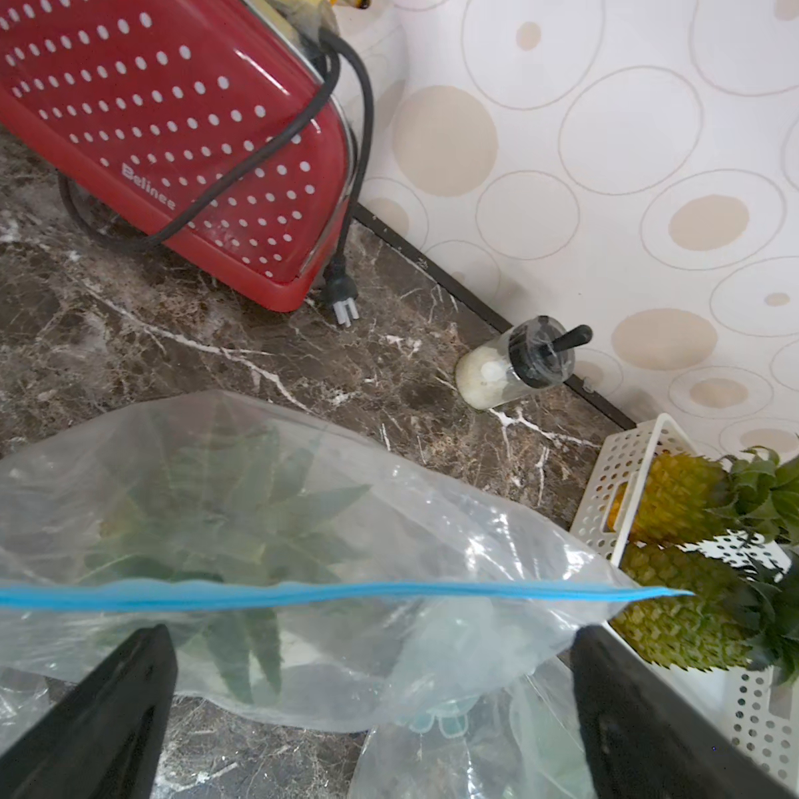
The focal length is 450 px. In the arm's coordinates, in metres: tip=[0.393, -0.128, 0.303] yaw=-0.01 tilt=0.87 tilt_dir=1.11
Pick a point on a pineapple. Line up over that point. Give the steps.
Pineapple: at (761, 617)
Going straight down, the gripper lands at: (192, 573)
Offset right in the image ≈ 0.428 m
Offset up in the image ≈ -0.036 m
Image right, in the arm's axes = (cos(yaw), sin(yaw)) = (cos(-0.01), sin(-0.01)) = (1.000, -0.010)
Image up, in the arm's axes = (-sin(yaw), cos(yaw)) = (0.010, 1.000)
Move = offset right × image right + offset up × image up = 0.428 × (1.000, -0.010) + (-0.036) × (0.010, 1.000) = (0.428, -0.040) m
New position = tip + move = (0.393, -0.128) + (0.428, -0.040) = (0.821, -0.168) m
Length of the move = √(0.428² + (-0.040)²) = 0.430 m
Lined up already (within 0.02 m)? 0.430 ≥ 0.02, so no
